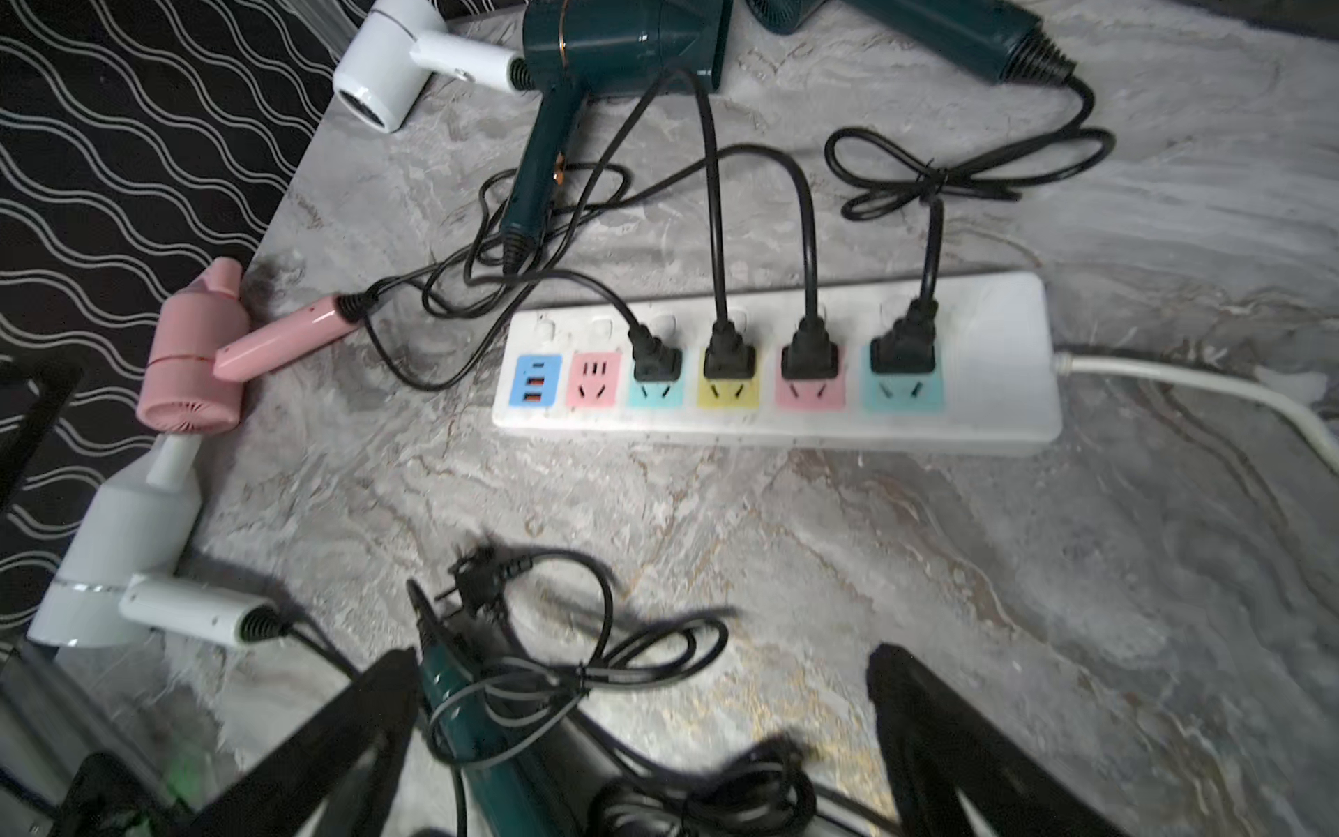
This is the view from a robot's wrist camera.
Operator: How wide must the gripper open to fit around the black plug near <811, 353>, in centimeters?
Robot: roughly 2.8 centimeters
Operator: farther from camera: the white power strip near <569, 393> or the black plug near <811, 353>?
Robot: the white power strip
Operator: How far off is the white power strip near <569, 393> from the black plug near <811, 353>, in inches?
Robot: roughly 5.7 inches
